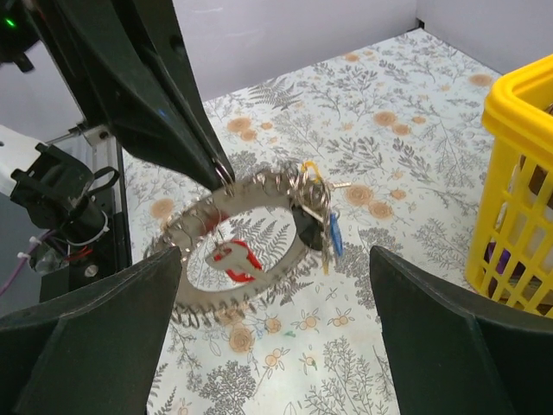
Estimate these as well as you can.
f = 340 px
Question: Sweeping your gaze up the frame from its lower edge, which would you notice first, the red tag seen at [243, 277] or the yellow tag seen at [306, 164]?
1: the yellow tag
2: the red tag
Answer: 2: the red tag

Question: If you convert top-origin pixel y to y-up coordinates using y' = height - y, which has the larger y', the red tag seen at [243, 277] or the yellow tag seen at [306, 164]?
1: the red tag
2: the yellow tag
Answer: 2: the yellow tag

